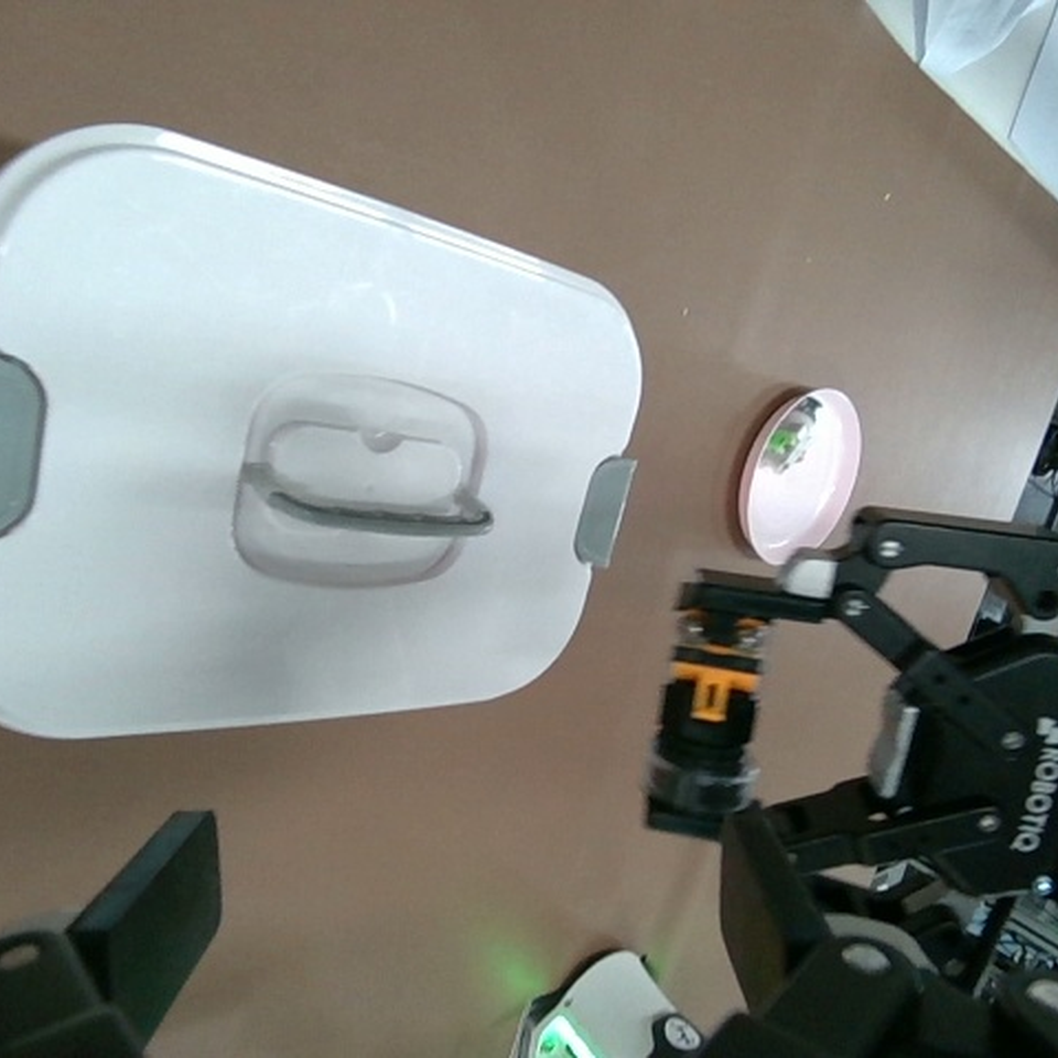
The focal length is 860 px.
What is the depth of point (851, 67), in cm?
72.0
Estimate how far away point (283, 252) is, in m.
0.33
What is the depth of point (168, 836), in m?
0.14
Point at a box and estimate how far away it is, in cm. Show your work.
Position in the image: (142, 596)
Endpoints: (189, 730), (343, 191)
Apparent size = √((343 - 189)² + (730 - 191)²) = 561 px
Real size ≈ 23.7 cm
Distance from the camera = focal length · real size / apparent size = 860 · 23.7 / 561 = 36.3 cm
